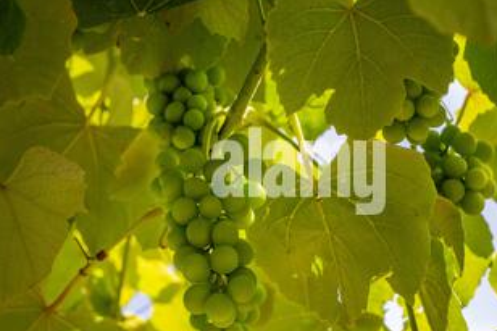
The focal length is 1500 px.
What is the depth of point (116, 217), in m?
1.002
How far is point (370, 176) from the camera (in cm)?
86.0
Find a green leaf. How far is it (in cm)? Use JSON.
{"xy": [349, 239], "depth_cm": 86.1}
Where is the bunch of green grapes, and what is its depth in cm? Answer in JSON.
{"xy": [205, 213], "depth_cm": 82.7}
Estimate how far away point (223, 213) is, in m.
0.838
